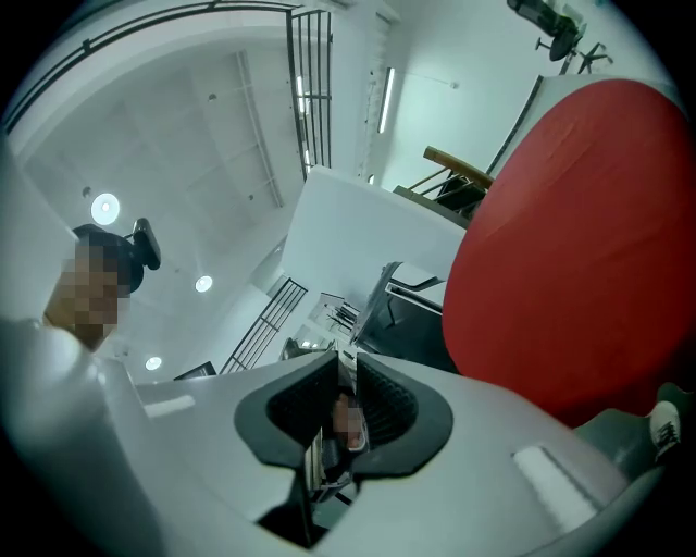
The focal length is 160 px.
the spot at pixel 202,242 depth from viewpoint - 4.07 m.
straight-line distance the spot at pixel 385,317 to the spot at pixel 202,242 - 5.81 m.
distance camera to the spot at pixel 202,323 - 4.44 m.
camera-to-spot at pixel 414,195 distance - 1.24 m.
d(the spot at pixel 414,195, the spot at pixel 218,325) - 6.57 m.
